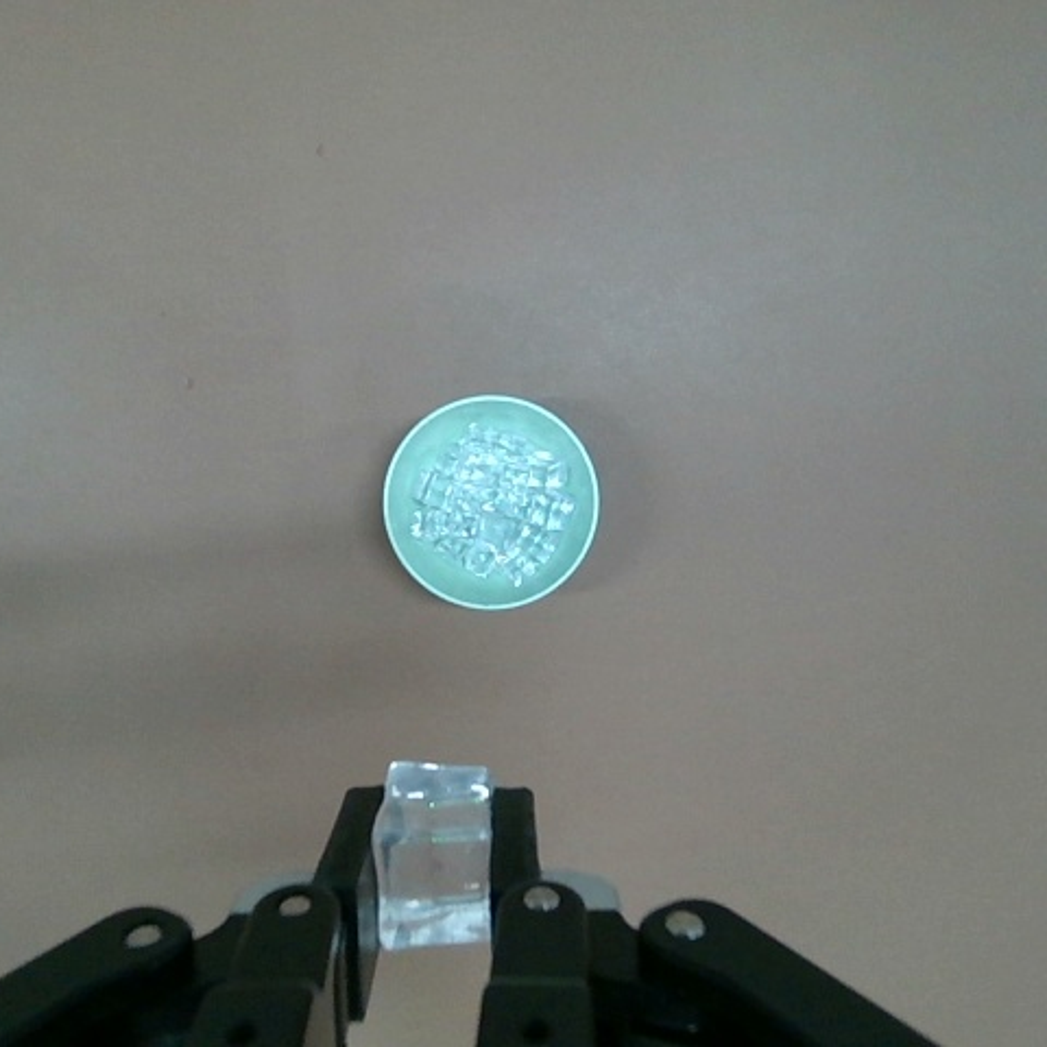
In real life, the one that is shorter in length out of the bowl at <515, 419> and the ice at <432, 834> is the ice.
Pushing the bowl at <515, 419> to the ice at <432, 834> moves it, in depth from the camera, closer
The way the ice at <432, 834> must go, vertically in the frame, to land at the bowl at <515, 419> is up.
